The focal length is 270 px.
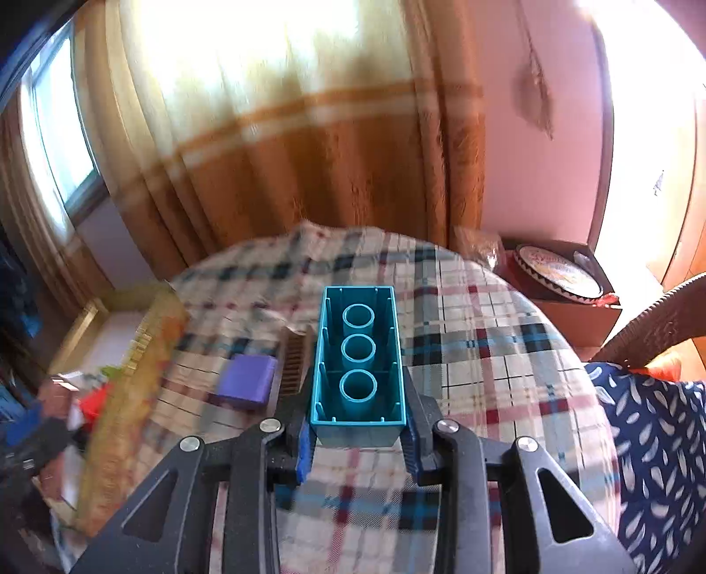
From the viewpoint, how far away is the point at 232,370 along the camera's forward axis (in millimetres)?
187

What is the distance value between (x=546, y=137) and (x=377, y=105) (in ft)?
1.483

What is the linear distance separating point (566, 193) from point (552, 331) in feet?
2.332

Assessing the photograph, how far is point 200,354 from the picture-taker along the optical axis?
0.234m

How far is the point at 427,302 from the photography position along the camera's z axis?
21.3 cm

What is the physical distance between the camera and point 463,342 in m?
0.178

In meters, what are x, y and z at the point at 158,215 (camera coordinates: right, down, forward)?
(-0.534, -0.240, 0.562)

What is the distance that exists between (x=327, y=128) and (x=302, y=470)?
52.0cm

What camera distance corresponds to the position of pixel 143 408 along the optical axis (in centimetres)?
18.2

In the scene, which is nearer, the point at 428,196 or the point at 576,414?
the point at 576,414

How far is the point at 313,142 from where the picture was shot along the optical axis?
46.7cm

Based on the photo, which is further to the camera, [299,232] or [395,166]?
[395,166]

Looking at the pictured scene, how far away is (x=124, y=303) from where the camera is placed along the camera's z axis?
282mm

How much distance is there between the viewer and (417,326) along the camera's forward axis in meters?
0.201

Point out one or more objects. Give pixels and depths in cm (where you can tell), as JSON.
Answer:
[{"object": "teal brick", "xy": [358, 360]}, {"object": "purple block", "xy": [247, 382], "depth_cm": 17.7}]

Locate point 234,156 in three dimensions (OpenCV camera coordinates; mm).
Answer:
(-274, -331, 500)

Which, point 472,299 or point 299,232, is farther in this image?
point 299,232

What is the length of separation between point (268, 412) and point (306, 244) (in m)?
0.195
